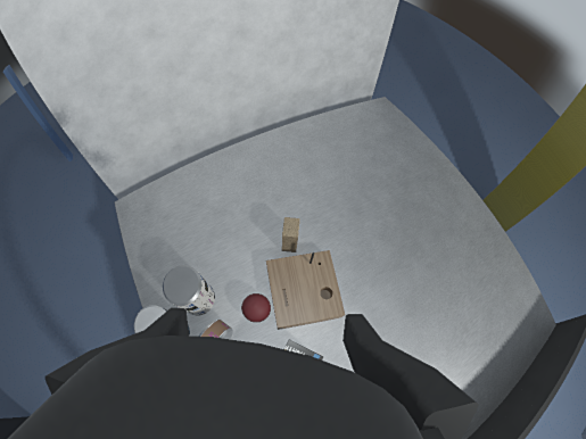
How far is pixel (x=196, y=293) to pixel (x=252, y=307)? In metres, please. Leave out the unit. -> 0.105
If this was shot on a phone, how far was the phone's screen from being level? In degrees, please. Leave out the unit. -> 29
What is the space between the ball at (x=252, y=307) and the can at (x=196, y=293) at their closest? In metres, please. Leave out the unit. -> 0.062
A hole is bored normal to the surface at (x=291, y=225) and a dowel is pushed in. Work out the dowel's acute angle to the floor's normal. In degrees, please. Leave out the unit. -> 0
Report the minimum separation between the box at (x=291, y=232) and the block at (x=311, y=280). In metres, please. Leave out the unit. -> 0.019
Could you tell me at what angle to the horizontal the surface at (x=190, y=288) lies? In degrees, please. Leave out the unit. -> 1
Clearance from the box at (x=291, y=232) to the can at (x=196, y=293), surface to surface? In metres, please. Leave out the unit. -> 0.167
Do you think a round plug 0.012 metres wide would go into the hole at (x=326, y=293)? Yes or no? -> Yes
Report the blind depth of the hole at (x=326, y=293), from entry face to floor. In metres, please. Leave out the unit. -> 0.025
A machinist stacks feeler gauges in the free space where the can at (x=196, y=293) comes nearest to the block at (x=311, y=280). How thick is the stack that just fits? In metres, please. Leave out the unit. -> 0.116
